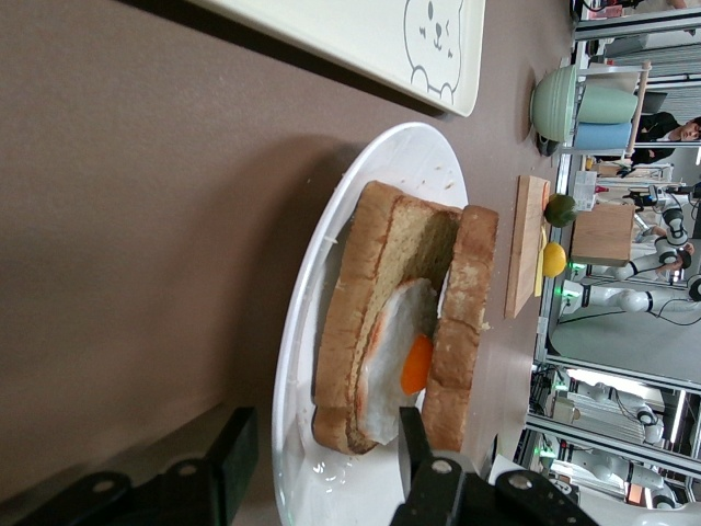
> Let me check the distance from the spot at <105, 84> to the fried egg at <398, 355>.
0.159 m
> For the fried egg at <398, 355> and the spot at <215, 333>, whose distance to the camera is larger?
The fried egg at <398, 355>
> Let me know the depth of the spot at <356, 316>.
0.179 m
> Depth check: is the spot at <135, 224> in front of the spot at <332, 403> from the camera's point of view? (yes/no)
Yes
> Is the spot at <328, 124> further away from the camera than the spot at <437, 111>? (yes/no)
No
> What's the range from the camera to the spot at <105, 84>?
0.108 m
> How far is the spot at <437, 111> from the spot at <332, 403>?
0.234 m
